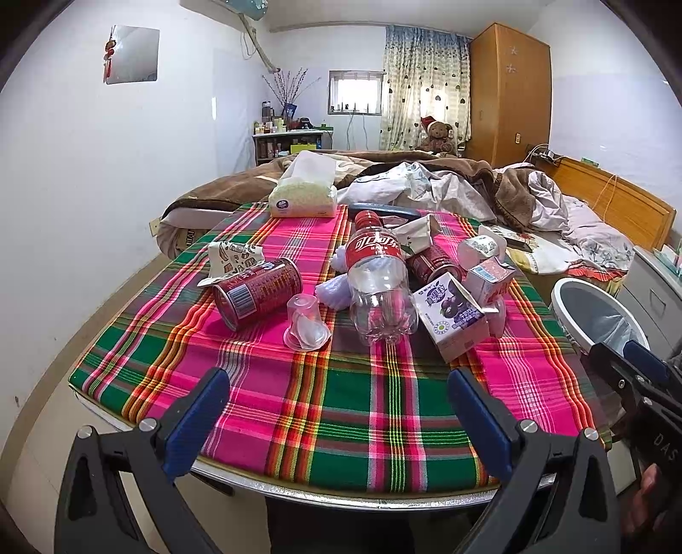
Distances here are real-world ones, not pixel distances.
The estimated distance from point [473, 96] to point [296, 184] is 258.2 cm.
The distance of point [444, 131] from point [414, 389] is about 275.4 cm.
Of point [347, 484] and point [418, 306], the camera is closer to point [347, 484].
